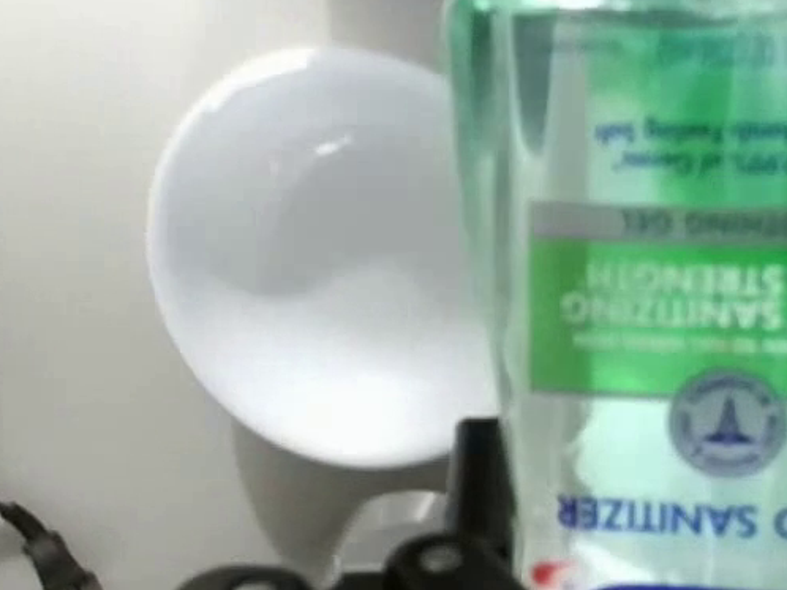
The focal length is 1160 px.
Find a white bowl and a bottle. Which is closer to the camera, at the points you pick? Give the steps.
White bowl: at (301, 239), depth ≈ 40.4 cm
Bottle: at (771, 108), depth ≈ 12.8 cm
Depths: 12.8 < 40.4
Closer: bottle
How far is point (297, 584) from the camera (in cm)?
11.7
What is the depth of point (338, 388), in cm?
40.1
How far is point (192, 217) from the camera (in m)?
0.385
